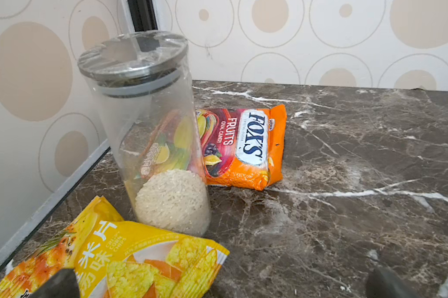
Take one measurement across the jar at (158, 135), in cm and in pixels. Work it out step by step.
True size ≈ 6.0 cm
Endpoints: (109, 142), (197, 130)
Size in pixels = √((197 − 109)² + (142 − 130)²) = 89 px
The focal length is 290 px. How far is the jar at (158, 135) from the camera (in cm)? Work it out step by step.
Depth = focal length × true size ÷ size in pixels = 290 × 6.0 ÷ 89 = 19.6 cm
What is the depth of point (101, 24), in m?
0.436
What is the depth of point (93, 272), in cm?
18.9
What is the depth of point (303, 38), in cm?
46.6
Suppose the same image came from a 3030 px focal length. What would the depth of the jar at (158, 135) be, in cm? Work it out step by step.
Depth = focal length × true size ÷ size in pixels = 3030 × 6.0 ÷ 89 = 204.3 cm
